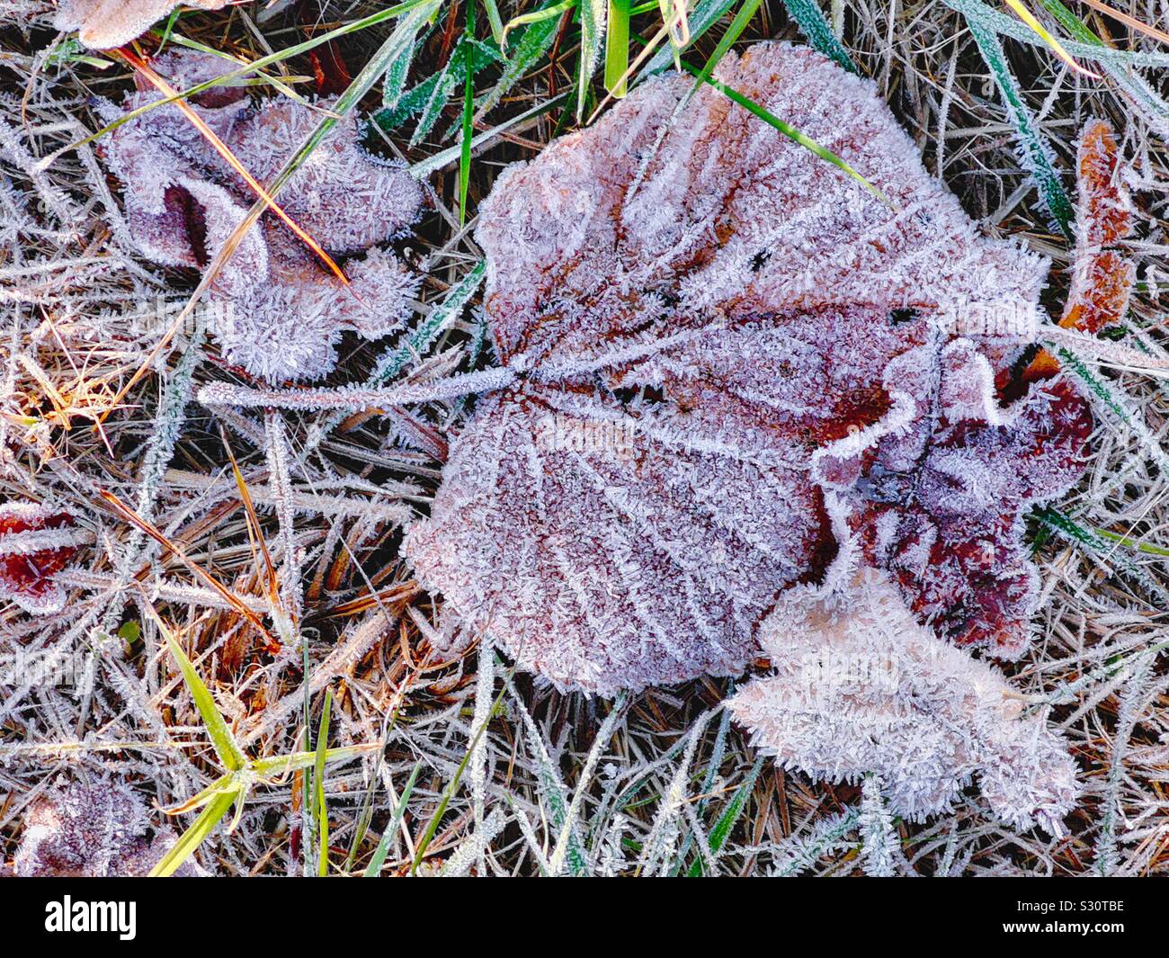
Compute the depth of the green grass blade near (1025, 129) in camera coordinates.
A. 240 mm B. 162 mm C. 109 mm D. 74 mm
B
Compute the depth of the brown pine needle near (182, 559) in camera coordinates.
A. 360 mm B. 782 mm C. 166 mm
C
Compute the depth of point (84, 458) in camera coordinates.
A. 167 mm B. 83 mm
A
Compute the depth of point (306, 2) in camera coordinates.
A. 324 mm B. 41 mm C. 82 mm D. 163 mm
D
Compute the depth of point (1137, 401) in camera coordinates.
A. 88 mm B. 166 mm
B
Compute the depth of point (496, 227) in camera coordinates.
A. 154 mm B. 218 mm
A
